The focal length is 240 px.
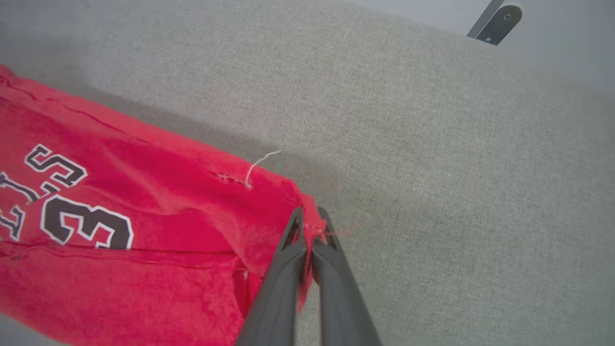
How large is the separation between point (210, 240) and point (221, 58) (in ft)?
0.560

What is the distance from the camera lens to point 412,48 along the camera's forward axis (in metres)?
0.242

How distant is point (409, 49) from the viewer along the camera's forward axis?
0.241 meters

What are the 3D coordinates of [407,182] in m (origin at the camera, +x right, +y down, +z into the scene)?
(0.084, 0.009, 0.197)

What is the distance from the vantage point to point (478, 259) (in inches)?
7.20

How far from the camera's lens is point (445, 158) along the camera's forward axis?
20.5cm

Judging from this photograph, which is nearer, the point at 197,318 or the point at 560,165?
the point at 197,318

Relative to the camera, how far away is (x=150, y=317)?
0.166 m

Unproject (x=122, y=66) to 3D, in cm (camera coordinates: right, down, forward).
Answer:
(-18.3, -10.5, 22.8)

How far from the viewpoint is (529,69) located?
23.9 centimetres

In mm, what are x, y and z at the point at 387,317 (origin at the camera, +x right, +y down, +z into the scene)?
(60, 108, 173)

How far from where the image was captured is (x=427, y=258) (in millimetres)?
182

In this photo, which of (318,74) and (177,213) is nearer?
(177,213)

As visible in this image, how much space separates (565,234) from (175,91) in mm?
369

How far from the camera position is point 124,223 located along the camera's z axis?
18.0 centimetres

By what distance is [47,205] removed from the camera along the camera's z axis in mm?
183

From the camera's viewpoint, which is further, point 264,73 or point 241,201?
point 264,73

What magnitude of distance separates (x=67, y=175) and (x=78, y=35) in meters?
0.174

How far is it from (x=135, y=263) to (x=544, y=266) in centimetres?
32.2

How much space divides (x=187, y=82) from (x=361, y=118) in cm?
16.6

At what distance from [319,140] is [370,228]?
0.277 ft
